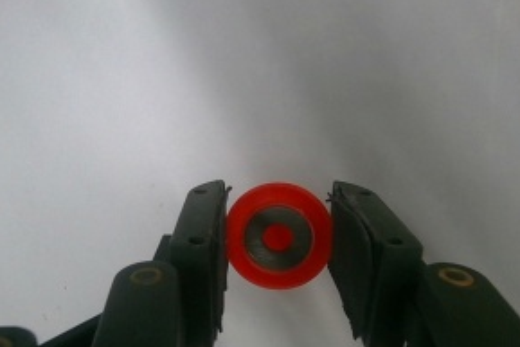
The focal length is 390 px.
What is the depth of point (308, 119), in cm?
14.0
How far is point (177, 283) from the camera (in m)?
0.072
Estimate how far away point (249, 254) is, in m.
0.091
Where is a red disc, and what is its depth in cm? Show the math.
Pixel: (277, 195)
Endpoints: (279, 184), (279, 288)
Span in pixels = 288 − 184 = 104 px
Real span ≈ 2.5 cm
Depth = focal length × real span ÷ span in pixels = 390 × 2.5 ÷ 104 = 9.4 cm
